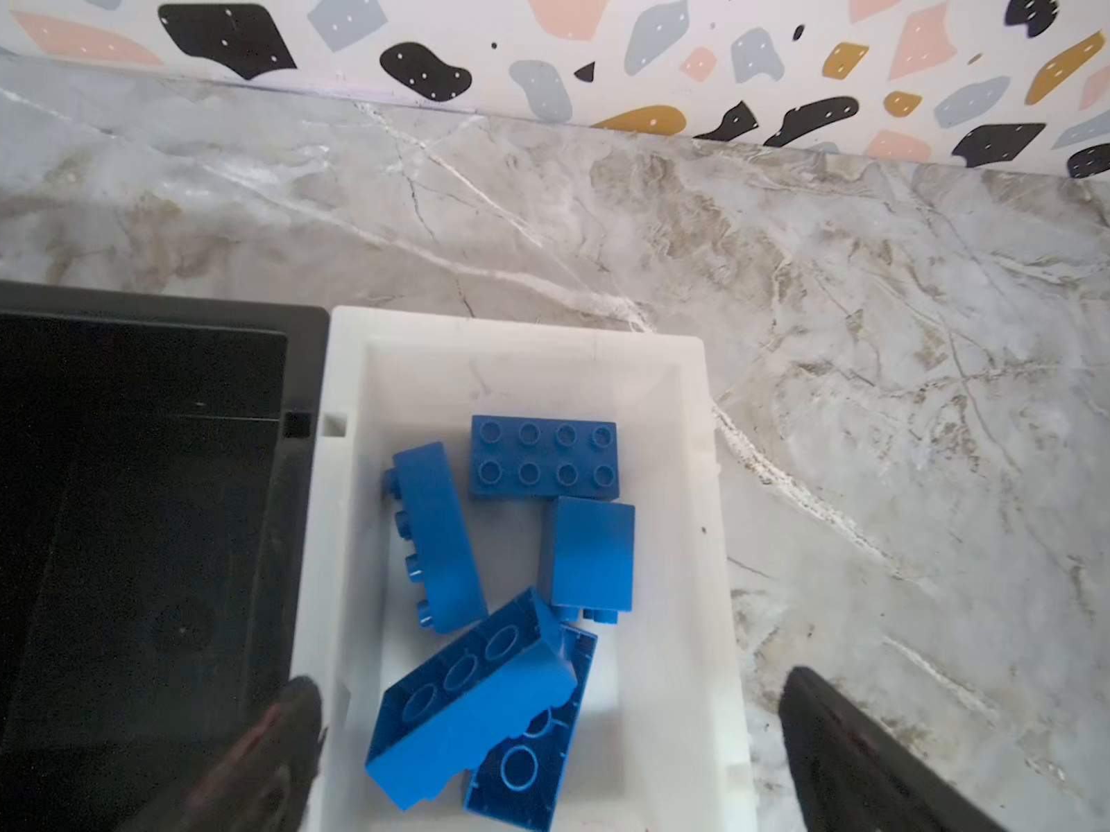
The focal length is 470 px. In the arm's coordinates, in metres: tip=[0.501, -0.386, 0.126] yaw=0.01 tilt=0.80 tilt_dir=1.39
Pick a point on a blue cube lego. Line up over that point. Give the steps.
Blue cube lego: at (430, 521)
Going straight down, the gripper lands at: (514, 673)
Gap right in the picture: about -0.029 m
Gap up in the picture: about 0.045 m
Picture right, in the arm's axes = (cos(yaw), sin(yaw)) = (cos(0.01), sin(0.01)) = (1.000, 0.010)
Picture up, in the arm's axes = (-sin(yaw), cos(yaw)) = (-0.010, 1.000)
Move = gap right * picture right + gap up * picture up = -0.029 * (1.000, 0.010) + 0.045 * (-0.010, 1.000) = (-0.029, 0.045) m
Goal = tip + move = (0.501, -0.386) + (-0.029, 0.045) = (0.472, -0.341) m
Distance to move = sqrt((-0.029)^2 + 0.045^2) = 0.054 m
Lined up before the move (within 0.02 m)? 0.054 >= 0.02, so no
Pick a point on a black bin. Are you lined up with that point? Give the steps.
Black bin: at (102, 423)
Going straight down, the gripper lands at: (514, 673)
Gap right in the picture: about -0.160 m
Gap up in the picture: about 0.085 m
Picture right, in the arm's axes = (cos(yaw), sin(yaw)) = (cos(0.01), sin(0.01)) = (1.000, 0.010)
Picture up, in the arm's axes = (-sin(yaw), cos(yaw)) = (-0.010, 1.000)
Move = gap right * picture right + gap up * picture up = -0.160 * (1.000, 0.010) + 0.085 * (-0.010, 1.000) = (-0.161, 0.083) m
Goal = tip + move = (0.501, -0.386) + (-0.161, 0.083) = (0.340, -0.303) m
Distance to move = sqrt((-0.161)^2 + 0.083^2) = 0.181 m
Lined up (within 0.02 m)? 0.181 >= 0.02, so no
